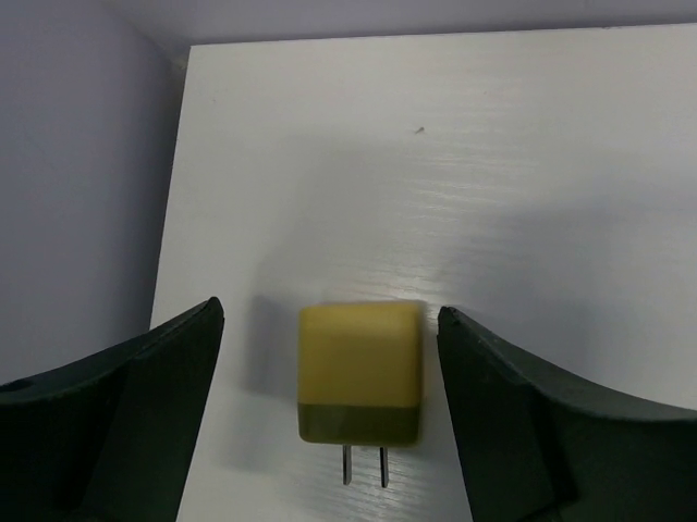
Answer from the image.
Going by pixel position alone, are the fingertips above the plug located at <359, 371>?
Yes.
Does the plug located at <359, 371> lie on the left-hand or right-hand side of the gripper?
Easy: right.
